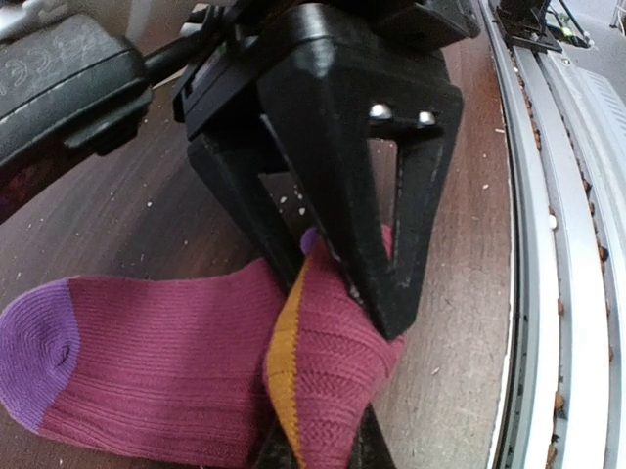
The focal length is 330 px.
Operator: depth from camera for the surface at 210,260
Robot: about 0.151 m
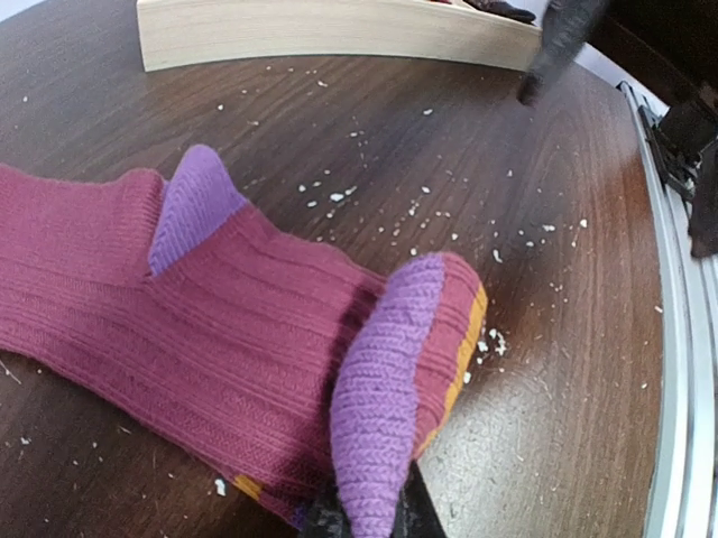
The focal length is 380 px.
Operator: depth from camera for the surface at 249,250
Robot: about 0.123 m
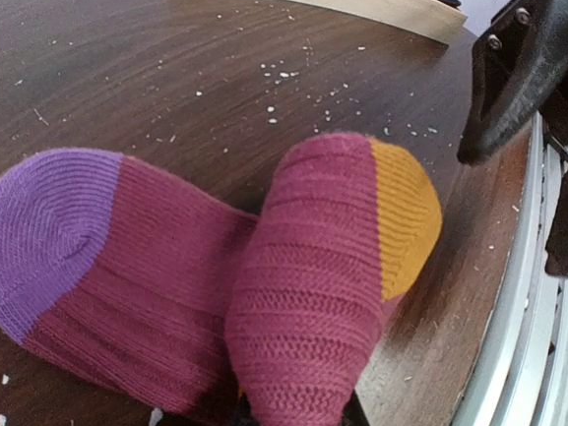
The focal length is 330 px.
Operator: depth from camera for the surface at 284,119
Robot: about 0.179 m
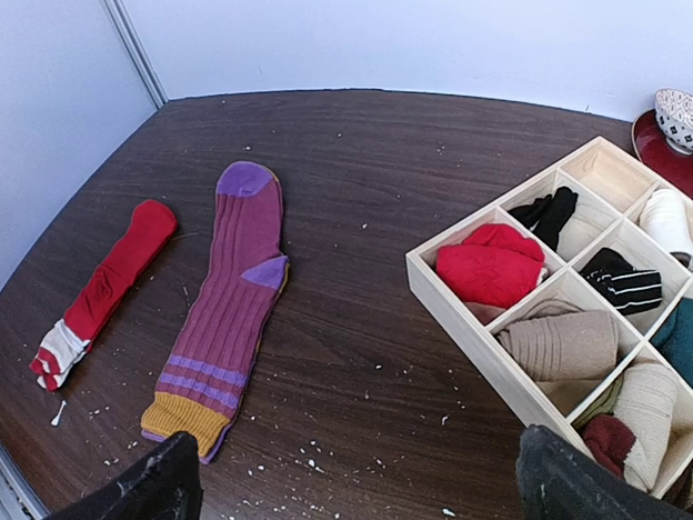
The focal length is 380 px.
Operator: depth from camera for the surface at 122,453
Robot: about 0.272 m
